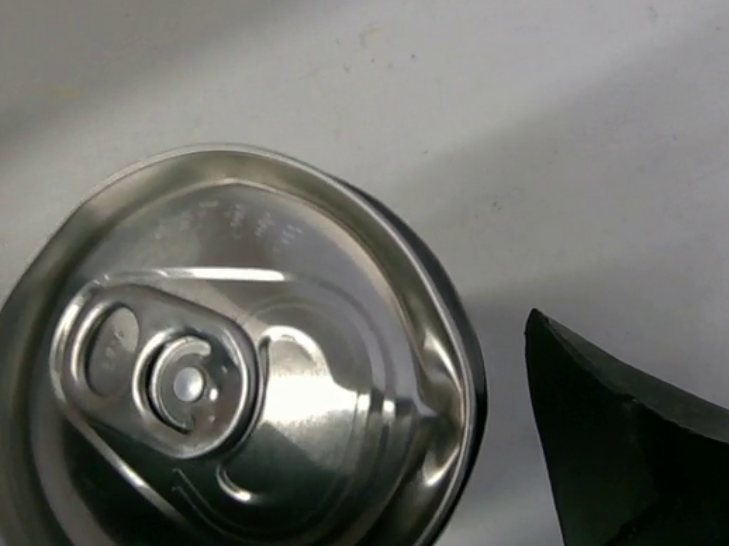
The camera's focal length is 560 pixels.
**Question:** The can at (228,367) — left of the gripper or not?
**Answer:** Yes.

